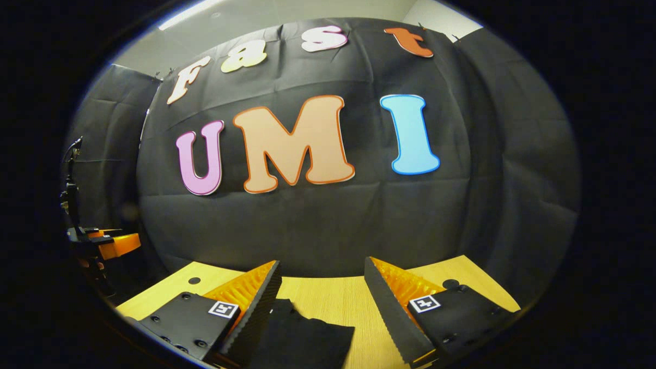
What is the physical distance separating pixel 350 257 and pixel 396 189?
26.1 cm

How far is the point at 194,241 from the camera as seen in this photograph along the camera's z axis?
52.1 cm

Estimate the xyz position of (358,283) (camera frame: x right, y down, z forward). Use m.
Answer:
(0.098, 0.328, 0.455)

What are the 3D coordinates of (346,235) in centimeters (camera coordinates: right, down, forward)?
(5.5, 16.1, 49.0)

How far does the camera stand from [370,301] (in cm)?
35.7

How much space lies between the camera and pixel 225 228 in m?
0.511

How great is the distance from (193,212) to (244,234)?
0.232 m

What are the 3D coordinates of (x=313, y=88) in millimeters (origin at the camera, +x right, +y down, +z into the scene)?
(-37, -327, 467)

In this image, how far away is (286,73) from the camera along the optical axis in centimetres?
46.6

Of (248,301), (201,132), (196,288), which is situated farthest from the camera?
(201,132)

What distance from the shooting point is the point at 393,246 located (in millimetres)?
480

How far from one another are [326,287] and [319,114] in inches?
22.03

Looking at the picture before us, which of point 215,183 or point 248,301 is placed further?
point 215,183

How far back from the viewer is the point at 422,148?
46.2cm

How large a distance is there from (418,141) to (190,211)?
805 millimetres

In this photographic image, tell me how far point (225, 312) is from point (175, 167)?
0.721 meters

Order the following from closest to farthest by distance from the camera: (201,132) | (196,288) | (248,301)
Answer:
(248,301) → (196,288) → (201,132)

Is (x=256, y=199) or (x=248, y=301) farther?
(x=256, y=199)

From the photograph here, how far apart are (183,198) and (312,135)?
53.0 centimetres

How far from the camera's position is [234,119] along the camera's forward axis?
478mm

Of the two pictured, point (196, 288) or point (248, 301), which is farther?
point (196, 288)

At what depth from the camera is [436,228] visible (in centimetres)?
47.0

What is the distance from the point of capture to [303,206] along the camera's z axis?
1.634 ft
